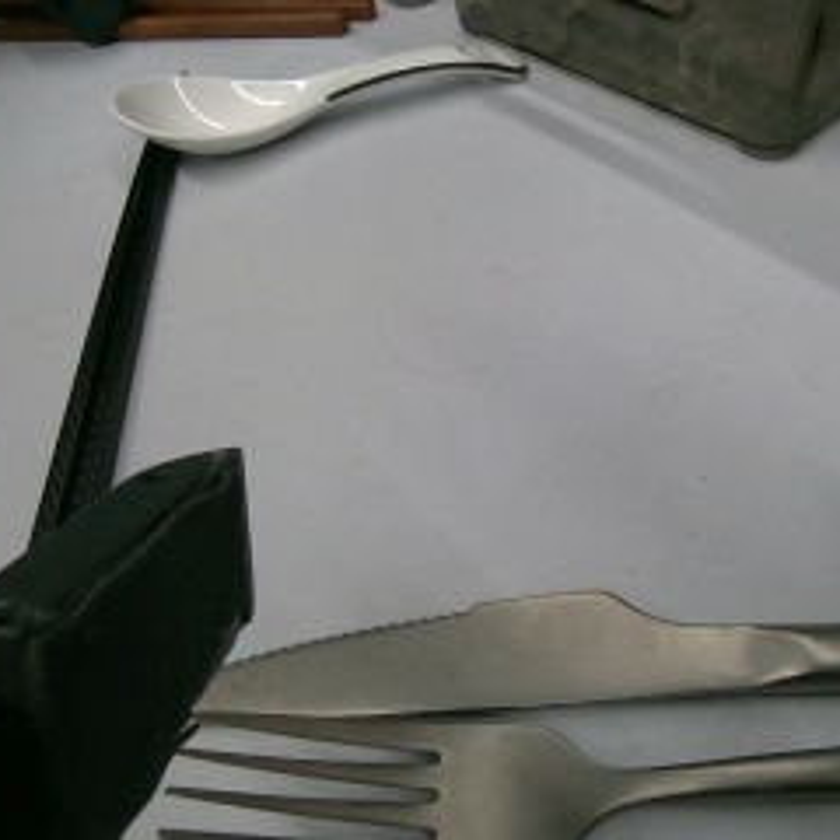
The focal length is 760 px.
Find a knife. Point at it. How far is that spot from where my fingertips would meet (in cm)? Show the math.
Where the fingertips would meet: pixel (584, 464), depth ≈ 11.2 cm
Knife: pixel (547, 649), depth ≈ 13.6 cm
Ahead = object depth - fingertip depth = 13.6 - 11.2 = 2.4 cm
Right of the fingertips ≈ -0.5 cm
Down from the fingertips ≈ 3.4 cm
Distance = √(ahead² + right² + down²) = √(2.4² + (-0.5)² + 3.4²) = 4.2 cm
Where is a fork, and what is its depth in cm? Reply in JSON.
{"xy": [502, 782], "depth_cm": 12.3}
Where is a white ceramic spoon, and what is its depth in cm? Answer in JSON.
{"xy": [201, 113], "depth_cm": 25.0}
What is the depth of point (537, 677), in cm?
13.3
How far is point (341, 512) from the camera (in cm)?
16.1
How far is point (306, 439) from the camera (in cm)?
17.4
